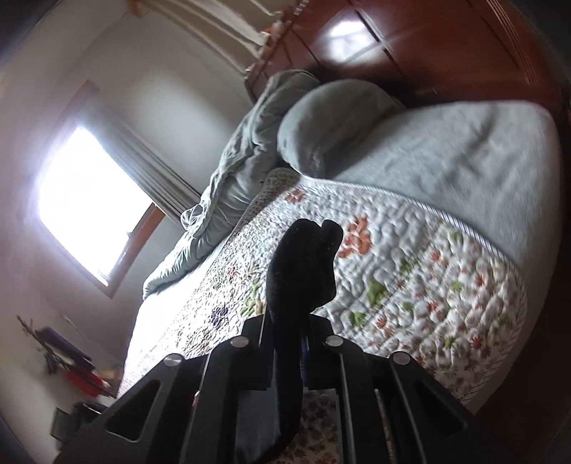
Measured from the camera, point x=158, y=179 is 1.810 m away.
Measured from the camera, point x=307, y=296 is 0.103 m away.
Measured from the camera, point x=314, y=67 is 0.735 m away.
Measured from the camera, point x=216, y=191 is 0.867 m away.
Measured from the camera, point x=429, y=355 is 0.156 m away.
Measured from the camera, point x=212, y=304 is 0.587 m away.
